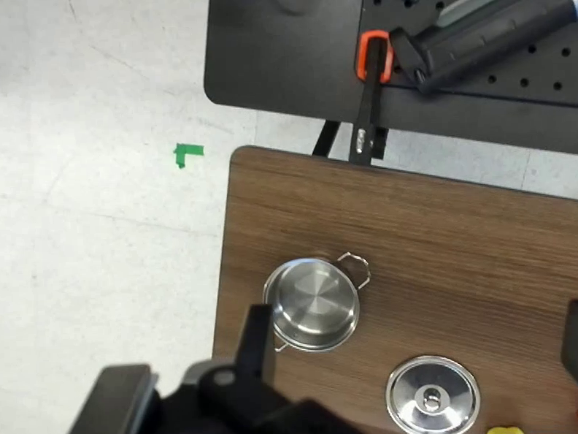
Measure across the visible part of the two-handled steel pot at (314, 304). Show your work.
Actual size ~ 10.1 cm
Edge pixels: (311, 258), (311, 352)
Apparent size = 352 - 258 = 94 px
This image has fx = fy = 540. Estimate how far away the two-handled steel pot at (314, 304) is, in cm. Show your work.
Distance = focal length * actual size / apparent size = 540 * 10.1 / 94 = 58.0 cm
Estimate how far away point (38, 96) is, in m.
1.452
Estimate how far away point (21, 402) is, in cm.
175.8
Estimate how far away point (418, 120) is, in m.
0.493
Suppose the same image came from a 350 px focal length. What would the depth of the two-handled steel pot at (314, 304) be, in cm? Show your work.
Distance = focal length * actual size / apparent size = 350 * 10.1 / 94 = 37.6 cm
